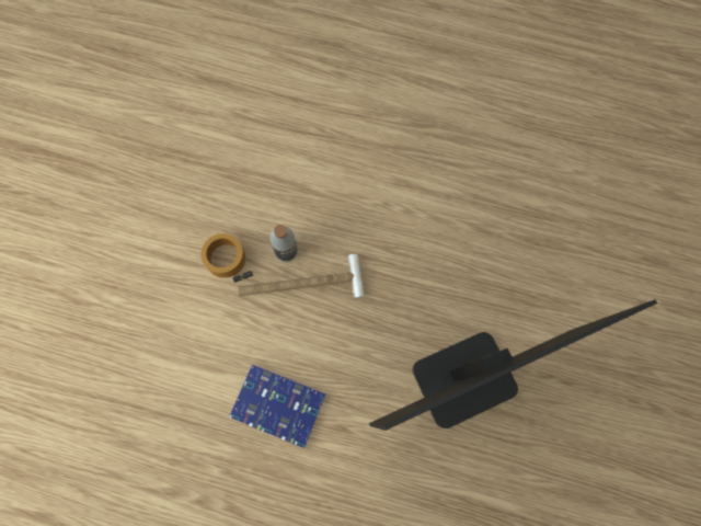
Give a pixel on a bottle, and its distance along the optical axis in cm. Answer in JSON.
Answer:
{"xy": [284, 243], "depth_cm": 116.2}

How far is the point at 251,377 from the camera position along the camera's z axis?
1174 millimetres

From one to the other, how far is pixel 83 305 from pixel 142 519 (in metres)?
0.518

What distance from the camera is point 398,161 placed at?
54.02 inches

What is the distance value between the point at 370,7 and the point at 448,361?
1086 mm

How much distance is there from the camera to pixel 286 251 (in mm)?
1193

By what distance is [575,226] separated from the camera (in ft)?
4.381

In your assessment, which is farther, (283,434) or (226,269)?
(226,269)

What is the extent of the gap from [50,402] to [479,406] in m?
1.000

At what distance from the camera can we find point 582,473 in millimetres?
1151

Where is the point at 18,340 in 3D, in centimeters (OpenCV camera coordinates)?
(-79.7, 18.5, 119.1)

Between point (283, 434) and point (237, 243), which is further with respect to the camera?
point (237, 243)

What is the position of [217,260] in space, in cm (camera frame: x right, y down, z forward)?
(-34.0, -0.7, 126.9)

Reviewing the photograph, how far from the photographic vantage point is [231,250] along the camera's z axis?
1.278 m

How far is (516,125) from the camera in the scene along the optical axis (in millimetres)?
1421

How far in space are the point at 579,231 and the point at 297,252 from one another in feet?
2.477

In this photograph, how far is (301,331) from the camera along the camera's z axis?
48.17 inches

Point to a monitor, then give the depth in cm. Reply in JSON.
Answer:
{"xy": [490, 395], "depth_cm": 118.6}

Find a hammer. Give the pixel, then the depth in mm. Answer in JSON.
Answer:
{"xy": [312, 282], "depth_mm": 1236}

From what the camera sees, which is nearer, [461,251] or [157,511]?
[157,511]
